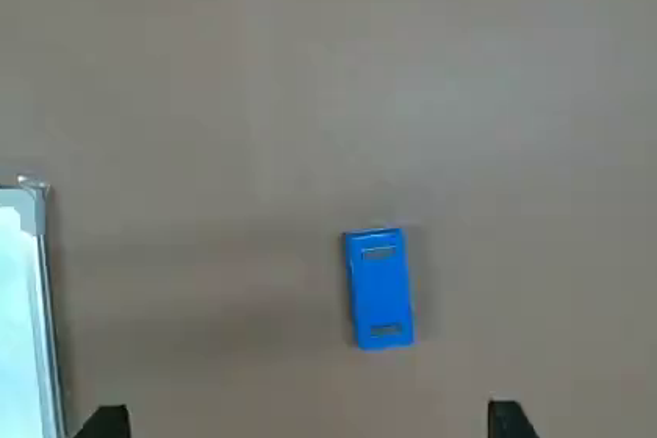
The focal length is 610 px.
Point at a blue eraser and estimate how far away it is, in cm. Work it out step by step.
Location: (374, 252)
Endpoints: (373, 231), (386, 347)
Span in pixels = sqrt((386 - 373)^2 + (347 - 231)^2) = 117 px
Real span: about 10.8 cm
Depth = focal length * real span / span in pixels = 610 * 10.8 / 117 = 56.3 cm
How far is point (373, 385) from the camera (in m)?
0.59
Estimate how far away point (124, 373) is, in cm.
59.1
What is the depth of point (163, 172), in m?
0.58
